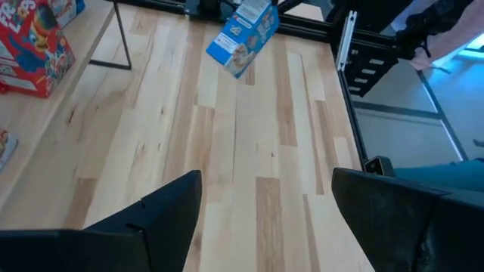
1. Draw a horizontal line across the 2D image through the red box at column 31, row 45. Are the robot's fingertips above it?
No.
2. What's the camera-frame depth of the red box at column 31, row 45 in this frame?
Depth: 24.9cm.
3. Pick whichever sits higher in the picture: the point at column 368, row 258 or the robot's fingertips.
The robot's fingertips are higher in the picture.
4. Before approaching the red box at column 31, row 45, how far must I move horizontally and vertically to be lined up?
Needs 23.0cm left and 6.0cm up to point at the red box at column 31, row 45.
